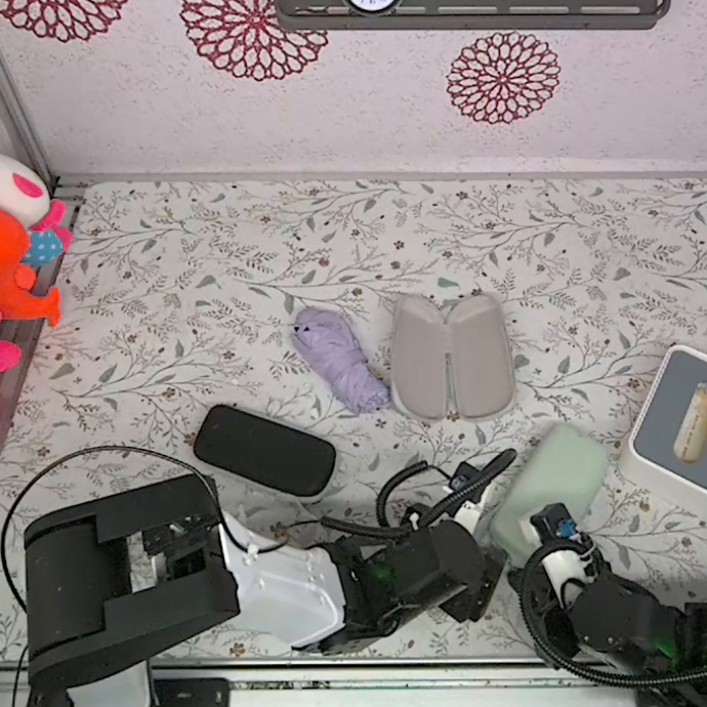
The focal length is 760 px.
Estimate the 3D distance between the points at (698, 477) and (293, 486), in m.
0.461
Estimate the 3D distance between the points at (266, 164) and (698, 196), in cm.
70.4
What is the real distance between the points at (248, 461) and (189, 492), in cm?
42.3
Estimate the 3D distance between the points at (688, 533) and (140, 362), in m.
0.713
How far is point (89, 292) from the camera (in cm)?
109.7
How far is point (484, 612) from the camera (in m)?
0.777
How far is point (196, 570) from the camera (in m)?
0.465
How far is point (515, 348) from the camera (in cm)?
103.9
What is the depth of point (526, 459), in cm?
92.1
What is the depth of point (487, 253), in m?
1.147
